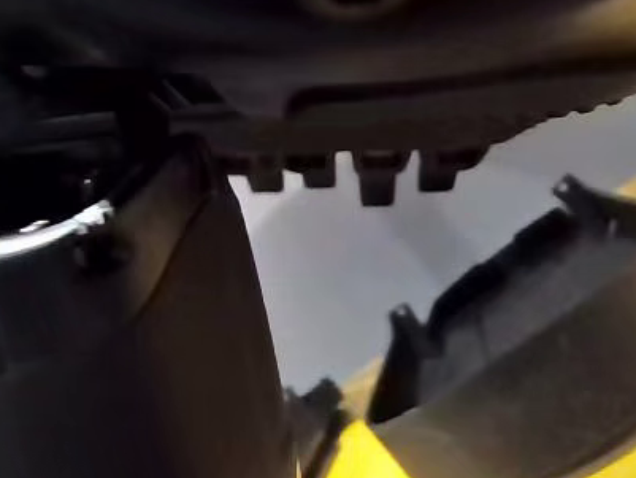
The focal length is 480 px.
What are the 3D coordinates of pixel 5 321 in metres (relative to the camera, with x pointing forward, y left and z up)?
(0.049, 0.033, -0.009)

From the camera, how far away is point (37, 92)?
0.195ft

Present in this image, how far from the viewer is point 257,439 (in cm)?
7.6

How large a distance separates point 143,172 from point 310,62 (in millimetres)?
25

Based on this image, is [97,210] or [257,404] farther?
[257,404]

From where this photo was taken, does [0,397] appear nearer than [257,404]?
Yes

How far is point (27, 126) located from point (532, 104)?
2.64 inches

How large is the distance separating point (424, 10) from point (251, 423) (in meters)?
0.06

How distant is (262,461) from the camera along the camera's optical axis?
3.05 inches

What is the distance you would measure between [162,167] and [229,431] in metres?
0.04

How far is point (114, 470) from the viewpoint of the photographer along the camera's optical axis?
0.06m

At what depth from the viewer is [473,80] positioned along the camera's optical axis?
6.2 centimetres

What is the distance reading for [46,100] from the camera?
0.196 ft

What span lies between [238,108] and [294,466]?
68 millimetres

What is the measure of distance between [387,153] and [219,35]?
0.04 meters

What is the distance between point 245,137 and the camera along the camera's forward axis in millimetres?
76

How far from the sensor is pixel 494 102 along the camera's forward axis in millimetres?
67

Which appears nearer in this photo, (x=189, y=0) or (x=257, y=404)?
(x=189, y=0)

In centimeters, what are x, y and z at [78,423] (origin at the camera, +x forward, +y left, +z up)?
(5.4, 2.7, -2.1)

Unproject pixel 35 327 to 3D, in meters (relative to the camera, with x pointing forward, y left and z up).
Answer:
(0.050, 0.030, -0.009)

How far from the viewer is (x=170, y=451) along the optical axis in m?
0.06
